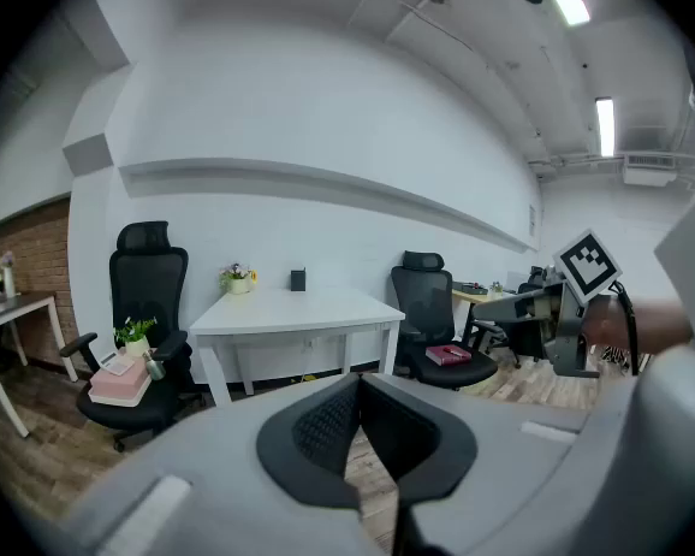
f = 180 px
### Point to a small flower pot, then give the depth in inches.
(x=236, y=284), 35.1 in

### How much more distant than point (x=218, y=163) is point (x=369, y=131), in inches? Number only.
9.2

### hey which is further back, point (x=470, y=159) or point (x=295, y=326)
point (x=470, y=159)

